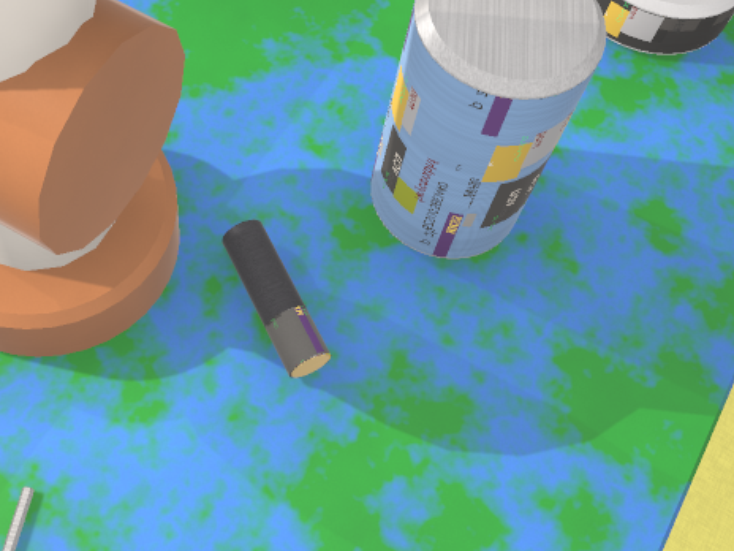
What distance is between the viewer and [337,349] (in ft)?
1.337

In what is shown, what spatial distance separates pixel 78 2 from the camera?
0.898 ft

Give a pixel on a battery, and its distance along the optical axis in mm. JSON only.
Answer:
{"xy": [276, 298], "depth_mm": 394}

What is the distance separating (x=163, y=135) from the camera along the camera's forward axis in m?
0.346

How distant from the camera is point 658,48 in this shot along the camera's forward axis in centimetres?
48.9

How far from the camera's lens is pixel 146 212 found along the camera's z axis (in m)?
0.384

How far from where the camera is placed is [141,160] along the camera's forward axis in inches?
13.33

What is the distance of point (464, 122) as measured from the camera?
34.4 centimetres

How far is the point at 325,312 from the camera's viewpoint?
1.358 feet
